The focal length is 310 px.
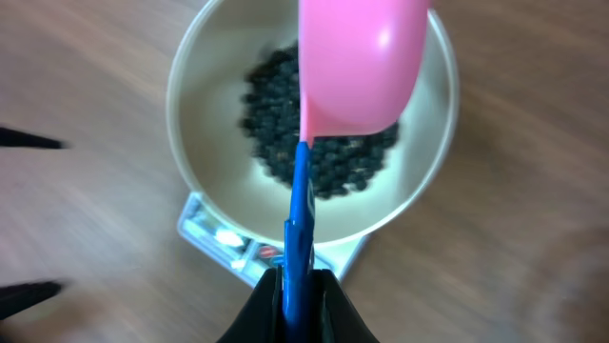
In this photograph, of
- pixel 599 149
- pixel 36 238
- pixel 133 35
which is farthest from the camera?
pixel 36 238

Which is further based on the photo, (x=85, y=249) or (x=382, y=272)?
(x=85, y=249)

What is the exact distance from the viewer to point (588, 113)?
228 mm

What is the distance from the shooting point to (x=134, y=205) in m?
0.323

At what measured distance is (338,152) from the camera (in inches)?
8.99

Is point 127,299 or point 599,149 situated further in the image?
point 127,299

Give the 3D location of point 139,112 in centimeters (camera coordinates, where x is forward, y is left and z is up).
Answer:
(32.0, 16.9, 6.1)

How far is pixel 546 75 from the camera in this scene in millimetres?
234

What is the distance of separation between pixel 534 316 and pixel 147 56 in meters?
0.419

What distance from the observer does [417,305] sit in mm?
258

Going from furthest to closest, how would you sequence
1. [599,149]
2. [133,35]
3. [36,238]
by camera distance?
[36,238] > [133,35] > [599,149]

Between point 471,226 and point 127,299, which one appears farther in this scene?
point 127,299

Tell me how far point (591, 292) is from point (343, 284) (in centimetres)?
18.6

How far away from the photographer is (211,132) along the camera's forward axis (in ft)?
0.781

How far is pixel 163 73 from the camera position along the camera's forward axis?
0.313m

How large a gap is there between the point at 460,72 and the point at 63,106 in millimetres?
408

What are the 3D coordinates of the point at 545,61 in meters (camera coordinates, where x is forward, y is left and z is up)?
(0.234, -0.187, 0.084)

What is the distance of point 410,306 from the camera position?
0.260 metres

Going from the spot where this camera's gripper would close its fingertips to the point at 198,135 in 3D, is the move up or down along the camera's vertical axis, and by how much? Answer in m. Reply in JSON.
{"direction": "up", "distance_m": 0.061}

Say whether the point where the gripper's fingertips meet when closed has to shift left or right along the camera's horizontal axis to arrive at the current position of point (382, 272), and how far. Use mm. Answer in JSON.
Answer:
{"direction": "right", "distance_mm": 70}

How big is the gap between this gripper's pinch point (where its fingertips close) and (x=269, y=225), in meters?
0.110

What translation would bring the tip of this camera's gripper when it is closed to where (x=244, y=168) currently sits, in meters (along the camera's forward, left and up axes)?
(0.151, 0.045, 0.037)

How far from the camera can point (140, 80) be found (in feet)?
1.048

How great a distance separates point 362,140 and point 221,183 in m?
0.108

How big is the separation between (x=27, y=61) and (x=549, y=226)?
21.68 inches

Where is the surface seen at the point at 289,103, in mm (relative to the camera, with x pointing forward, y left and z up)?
(237, 9, 52)

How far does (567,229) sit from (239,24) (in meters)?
0.287
